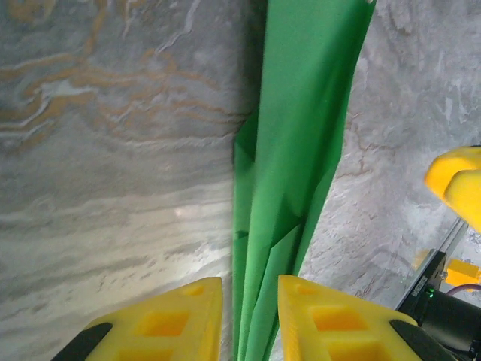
Q1. Should the arm shift up or down, in the image from its camera, to be aimed at the green paper near x=288, y=148? Reply in plain English.
A1. Needs to go up.

Q2. How far does the green paper near x=288, y=148 sit to either side of the jaws? Reply in plain English.
A2. Just about 0.6 inches to the right.

Q3. How far back from the lens is the green paper near x=288, y=148? Reply in plain English.
A3. Somewhere near 4.8 inches.

